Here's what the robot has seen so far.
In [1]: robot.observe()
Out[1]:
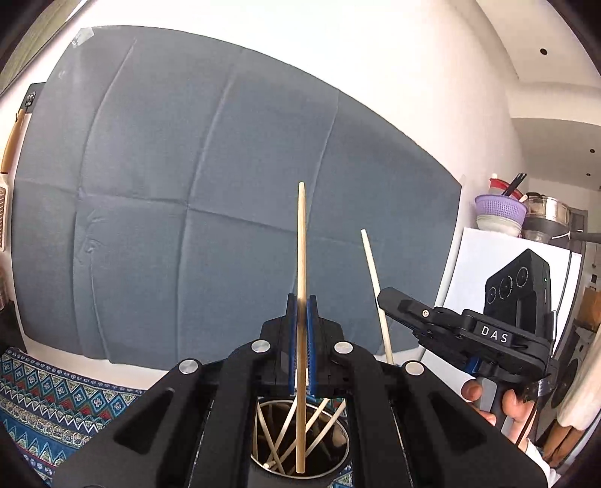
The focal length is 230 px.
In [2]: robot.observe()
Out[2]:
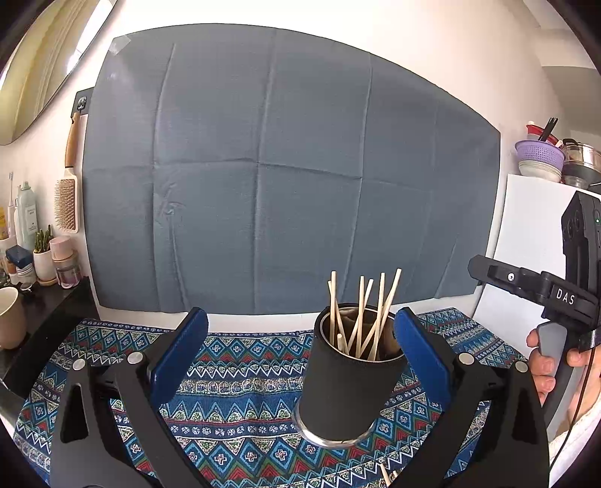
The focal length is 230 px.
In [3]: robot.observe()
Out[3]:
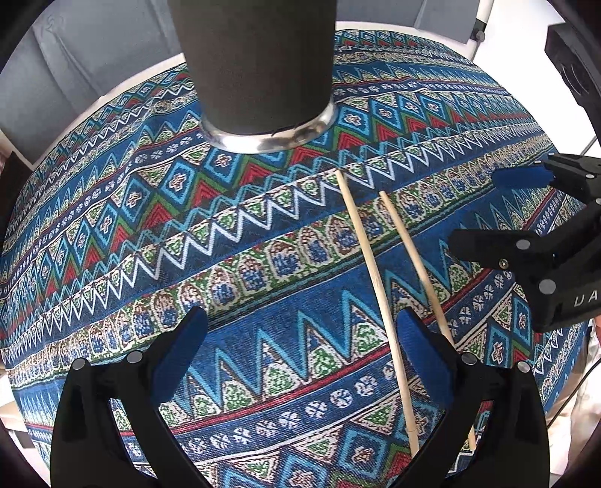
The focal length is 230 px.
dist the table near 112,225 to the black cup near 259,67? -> 0.152 metres
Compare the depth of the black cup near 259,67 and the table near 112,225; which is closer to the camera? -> the black cup
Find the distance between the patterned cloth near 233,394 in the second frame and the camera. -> 0.274 metres
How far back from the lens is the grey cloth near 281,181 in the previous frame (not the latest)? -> 0.406 metres
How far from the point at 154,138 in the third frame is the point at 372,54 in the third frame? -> 0.294 metres
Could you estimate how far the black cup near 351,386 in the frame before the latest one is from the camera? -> 0.178 metres
